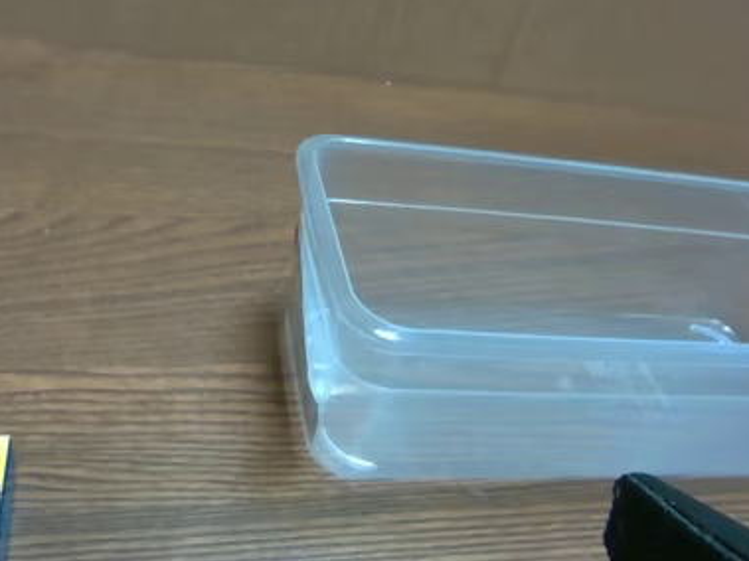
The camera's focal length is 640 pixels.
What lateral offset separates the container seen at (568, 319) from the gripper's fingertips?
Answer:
163 millimetres right.
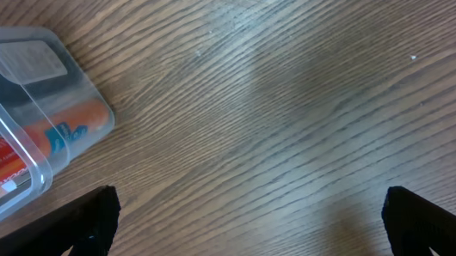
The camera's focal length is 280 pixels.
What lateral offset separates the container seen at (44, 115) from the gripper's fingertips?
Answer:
142 millimetres left.
